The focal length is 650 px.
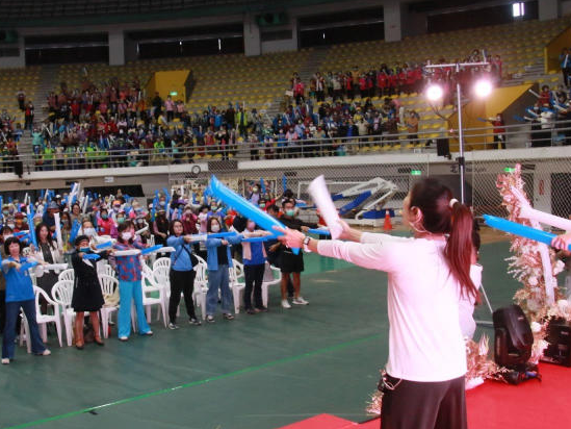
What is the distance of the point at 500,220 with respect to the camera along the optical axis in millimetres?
4019

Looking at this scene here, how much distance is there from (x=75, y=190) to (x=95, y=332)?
9.45 m

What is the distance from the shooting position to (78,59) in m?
31.7

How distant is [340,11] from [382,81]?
23.5ft

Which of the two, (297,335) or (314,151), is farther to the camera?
(314,151)

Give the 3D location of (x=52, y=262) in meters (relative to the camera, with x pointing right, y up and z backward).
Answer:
(-3.09, -0.64, -8.38)

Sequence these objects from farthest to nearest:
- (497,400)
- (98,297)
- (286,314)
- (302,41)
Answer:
(302,41)
(286,314)
(98,297)
(497,400)

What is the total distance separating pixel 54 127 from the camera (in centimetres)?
2550

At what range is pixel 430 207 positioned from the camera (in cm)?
283

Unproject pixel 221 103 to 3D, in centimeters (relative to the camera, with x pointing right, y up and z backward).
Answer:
(-288, 491, -2881)

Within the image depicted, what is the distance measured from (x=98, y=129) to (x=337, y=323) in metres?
18.9

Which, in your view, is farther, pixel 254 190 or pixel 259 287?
pixel 254 190

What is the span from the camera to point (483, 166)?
1909 cm

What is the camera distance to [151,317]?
961cm

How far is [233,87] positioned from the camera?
1165 inches

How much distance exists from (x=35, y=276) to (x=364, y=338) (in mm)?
4165

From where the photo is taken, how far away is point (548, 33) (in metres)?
25.6

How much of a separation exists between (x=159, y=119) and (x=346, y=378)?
21.1 metres

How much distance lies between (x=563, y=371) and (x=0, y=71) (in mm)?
29929

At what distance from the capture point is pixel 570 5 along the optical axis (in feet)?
86.1

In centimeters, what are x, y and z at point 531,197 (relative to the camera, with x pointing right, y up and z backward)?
(639, 45, -1800)

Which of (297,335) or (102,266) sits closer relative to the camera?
(297,335)

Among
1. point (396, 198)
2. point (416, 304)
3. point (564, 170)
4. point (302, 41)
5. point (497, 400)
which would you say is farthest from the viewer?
point (302, 41)
